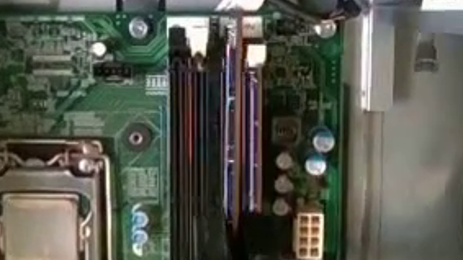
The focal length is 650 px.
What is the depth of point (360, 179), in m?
0.27
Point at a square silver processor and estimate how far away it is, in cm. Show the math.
Pixel: (40, 223)
Edge pixels: (0, 234), (80, 234)
Size in pixels = 80 − 0 = 80 px
Physical size ≈ 3.2 cm
Depth = focal length × physical size / size in pixels = 650 × 3.2 / 80 = 26.0 cm
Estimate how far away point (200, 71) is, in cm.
24.6
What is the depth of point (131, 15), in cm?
25.2
